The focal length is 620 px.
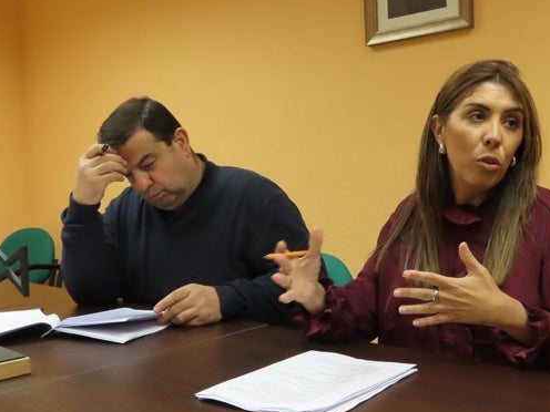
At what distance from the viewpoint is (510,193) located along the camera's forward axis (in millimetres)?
1349

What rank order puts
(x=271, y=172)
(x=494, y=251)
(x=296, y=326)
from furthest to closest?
1. (x=271, y=172)
2. (x=296, y=326)
3. (x=494, y=251)

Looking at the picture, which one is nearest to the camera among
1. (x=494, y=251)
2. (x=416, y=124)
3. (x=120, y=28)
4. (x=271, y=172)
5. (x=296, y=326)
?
(x=494, y=251)

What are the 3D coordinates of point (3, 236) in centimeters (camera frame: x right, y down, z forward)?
(-184, 21, 432)

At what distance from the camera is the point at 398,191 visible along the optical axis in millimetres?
2531

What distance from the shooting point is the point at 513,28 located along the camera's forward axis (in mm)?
2177

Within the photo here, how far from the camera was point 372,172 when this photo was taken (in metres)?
2.60

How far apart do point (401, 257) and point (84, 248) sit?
0.93m

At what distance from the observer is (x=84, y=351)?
131 centimetres

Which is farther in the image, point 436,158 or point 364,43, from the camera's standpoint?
point 364,43

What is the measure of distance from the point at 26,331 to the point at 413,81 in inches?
66.6

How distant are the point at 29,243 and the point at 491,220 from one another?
319 cm

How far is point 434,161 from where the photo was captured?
147 cm

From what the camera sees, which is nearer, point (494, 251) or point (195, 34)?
point (494, 251)

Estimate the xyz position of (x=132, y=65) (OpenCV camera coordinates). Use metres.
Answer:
(-0.83, -0.82, 3.66)

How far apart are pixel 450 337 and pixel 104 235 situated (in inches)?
43.4

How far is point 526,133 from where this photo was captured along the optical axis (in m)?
1.37

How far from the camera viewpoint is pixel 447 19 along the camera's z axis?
7.58 ft

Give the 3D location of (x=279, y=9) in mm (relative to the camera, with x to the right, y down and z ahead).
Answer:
(24, -907, 2873)

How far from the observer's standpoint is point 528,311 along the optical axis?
1.10 m

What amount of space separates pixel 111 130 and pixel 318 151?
1173mm

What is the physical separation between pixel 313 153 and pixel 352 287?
1.40m
